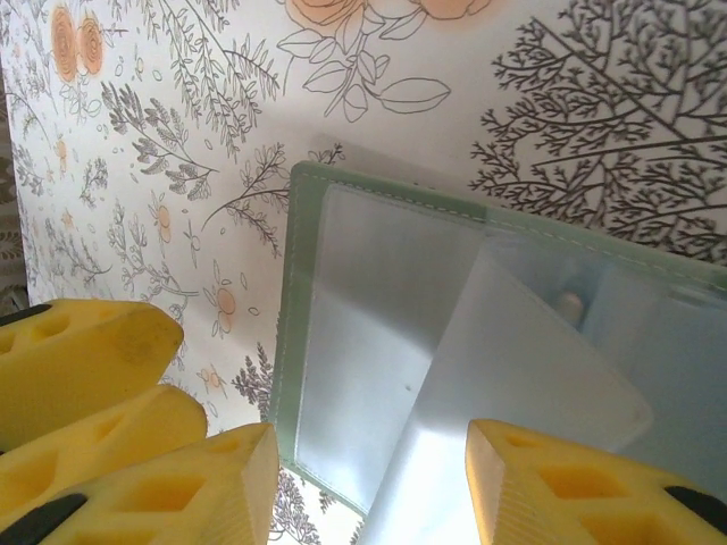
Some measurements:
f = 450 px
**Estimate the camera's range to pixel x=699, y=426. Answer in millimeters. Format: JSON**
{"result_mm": 76}

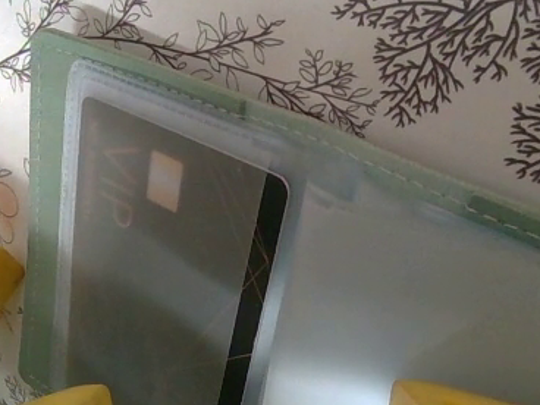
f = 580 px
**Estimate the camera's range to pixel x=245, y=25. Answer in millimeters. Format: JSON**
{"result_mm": 107}

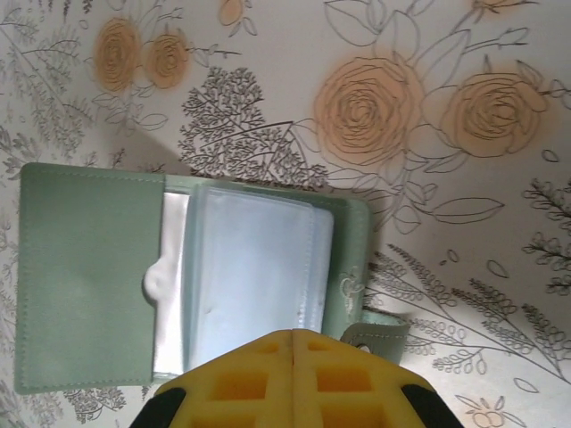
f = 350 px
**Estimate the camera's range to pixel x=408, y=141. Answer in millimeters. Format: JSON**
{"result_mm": 120}

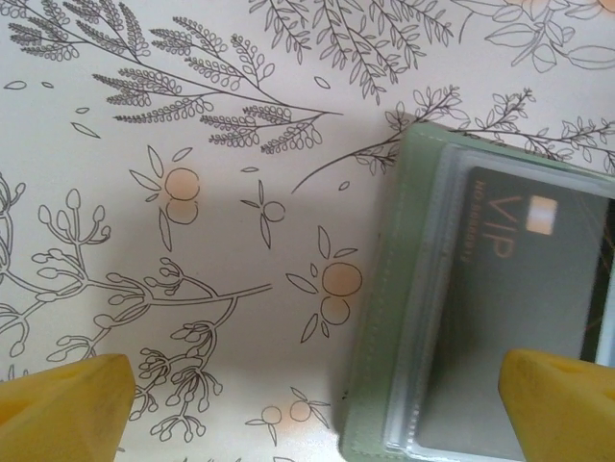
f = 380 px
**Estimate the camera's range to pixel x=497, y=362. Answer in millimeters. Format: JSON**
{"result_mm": 114}

